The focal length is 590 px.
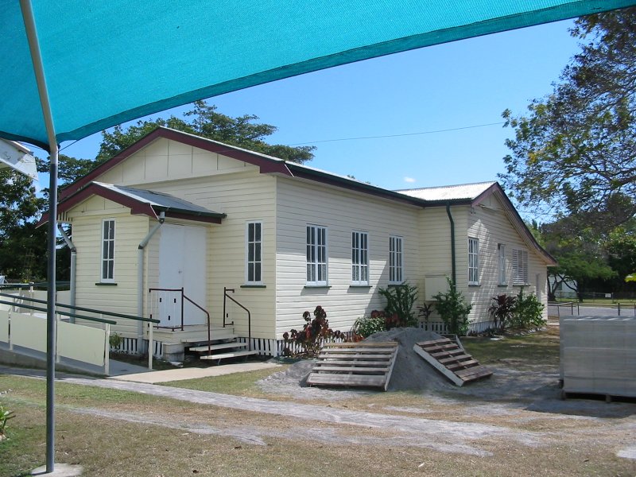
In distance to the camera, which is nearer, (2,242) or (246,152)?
(246,152)

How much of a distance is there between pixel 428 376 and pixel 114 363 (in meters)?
6.91

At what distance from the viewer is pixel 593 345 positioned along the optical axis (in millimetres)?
10062

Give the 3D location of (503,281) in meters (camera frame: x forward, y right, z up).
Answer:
(24.67, 7.71, -1.80)

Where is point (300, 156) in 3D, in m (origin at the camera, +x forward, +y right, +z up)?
(50.03, -1.44, 6.93)

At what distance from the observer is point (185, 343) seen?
13.8 metres

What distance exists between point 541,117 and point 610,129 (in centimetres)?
265

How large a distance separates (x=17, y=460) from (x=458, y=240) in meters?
17.4

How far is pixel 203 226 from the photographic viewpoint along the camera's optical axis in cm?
1562

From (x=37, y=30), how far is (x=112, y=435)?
4.46m

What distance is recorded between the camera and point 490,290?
2298 cm

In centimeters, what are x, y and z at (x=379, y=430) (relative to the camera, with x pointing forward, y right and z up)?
(745, 77, -241)

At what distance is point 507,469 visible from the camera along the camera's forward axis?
5.67 meters

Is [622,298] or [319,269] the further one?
[622,298]

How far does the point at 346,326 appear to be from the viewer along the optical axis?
17.1 metres

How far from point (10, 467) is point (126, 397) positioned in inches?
168

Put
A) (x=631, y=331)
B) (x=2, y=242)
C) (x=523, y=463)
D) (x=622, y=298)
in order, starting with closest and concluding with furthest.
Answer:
(x=523, y=463)
(x=631, y=331)
(x=2, y=242)
(x=622, y=298)

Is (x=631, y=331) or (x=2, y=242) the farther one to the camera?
(x=2, y=242)

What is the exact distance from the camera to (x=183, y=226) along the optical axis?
15.1 meters

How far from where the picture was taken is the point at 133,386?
1066cm

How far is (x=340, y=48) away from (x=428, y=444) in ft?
15.7

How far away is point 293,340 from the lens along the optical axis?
48.1 ft

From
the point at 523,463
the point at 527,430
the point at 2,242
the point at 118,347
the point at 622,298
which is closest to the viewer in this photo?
the point at 523,463
